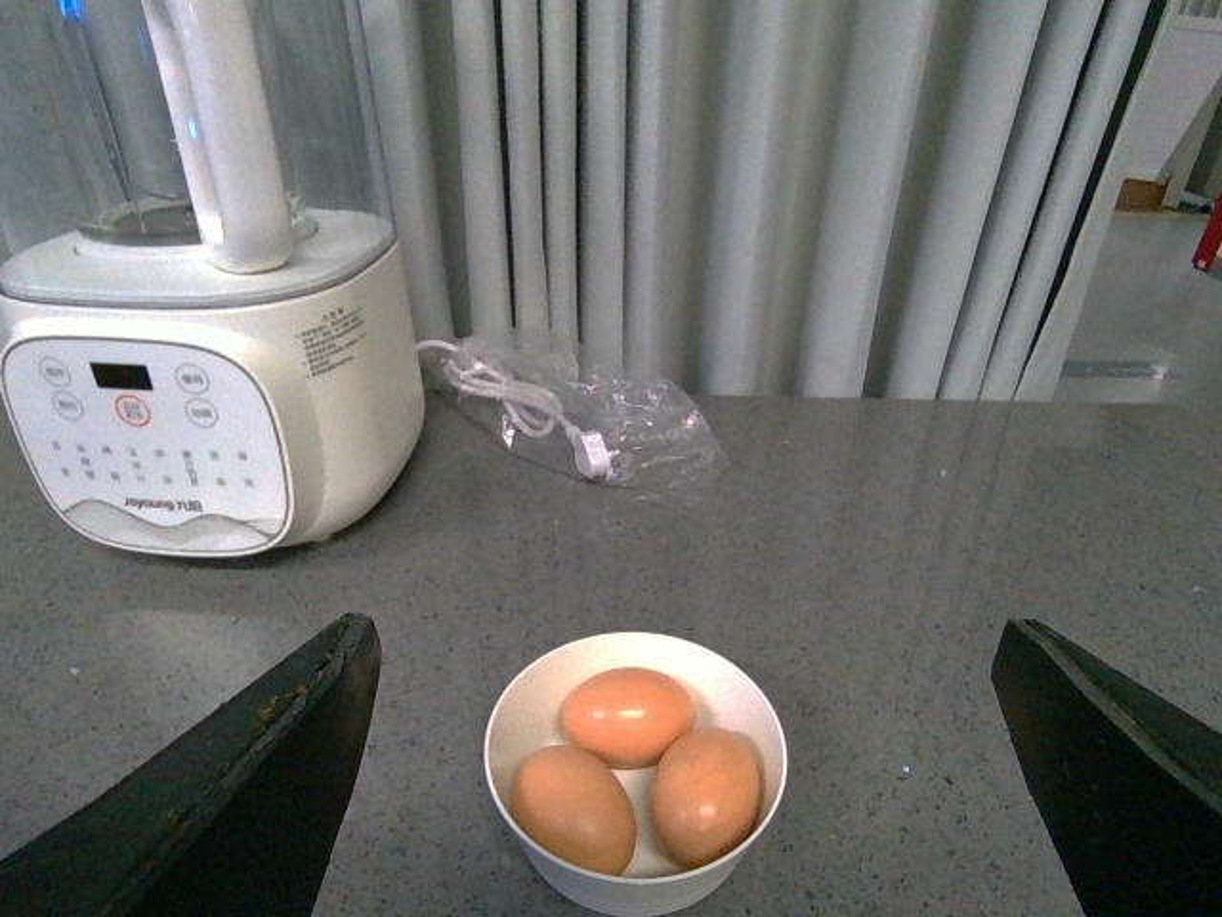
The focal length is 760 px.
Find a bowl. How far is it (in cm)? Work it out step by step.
Location: (524, 725)
Edge pixels: (530, 662), (734, 866)
Size in the image = √((734 − 530)² + (866 − 662)²) = 288 px
Real size ≈ 11.5 cm
Distance = focal length × real size / size in the image = 760 × 11.5 / 288 = 30.3 cm
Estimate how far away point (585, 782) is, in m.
0.284
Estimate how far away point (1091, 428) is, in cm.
64.1
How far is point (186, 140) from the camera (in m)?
0.367
